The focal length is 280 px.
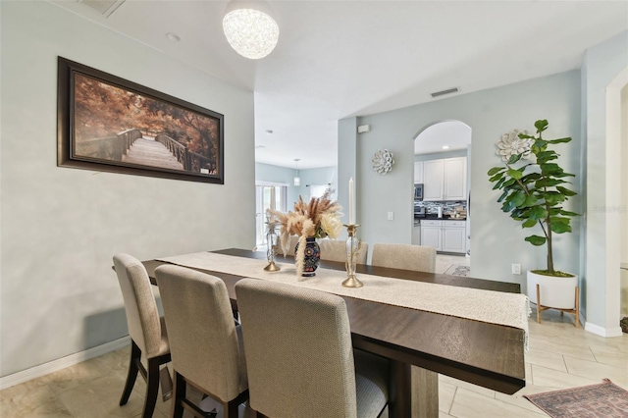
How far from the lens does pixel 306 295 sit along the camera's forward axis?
77 cm

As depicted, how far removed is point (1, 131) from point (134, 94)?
91 centimetres

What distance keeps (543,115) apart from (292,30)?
2.74m

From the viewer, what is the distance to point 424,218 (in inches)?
272

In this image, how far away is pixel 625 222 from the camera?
271 cm

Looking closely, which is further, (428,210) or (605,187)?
(428,210)

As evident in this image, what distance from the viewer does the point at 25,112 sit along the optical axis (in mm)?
1826

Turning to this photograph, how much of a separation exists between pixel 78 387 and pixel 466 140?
6675 millimetres

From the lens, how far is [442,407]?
1592 millimetres

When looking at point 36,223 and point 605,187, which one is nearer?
point 36,223

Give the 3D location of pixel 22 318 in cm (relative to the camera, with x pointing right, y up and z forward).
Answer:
(-192, -72, 182)

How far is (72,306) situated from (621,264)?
15.8 feet

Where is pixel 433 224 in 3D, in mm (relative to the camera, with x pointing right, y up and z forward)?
(2882, -368, 6688)

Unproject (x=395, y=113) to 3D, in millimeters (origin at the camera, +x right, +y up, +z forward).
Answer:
(1144, 1336, 3861)

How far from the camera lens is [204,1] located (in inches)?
74.6

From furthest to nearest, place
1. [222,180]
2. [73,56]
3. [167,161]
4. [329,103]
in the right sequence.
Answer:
[329,103]
[222,180]
[167,161]
[73,56]

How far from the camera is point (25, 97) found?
6.00 feet

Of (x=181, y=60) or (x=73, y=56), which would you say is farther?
(x=181, y=60)

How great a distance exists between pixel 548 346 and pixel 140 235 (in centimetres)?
351

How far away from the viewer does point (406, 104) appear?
3.67 metres

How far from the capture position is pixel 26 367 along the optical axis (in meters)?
1.83

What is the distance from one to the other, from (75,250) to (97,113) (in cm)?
105

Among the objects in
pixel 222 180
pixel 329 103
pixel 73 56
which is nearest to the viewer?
pixel 73 56
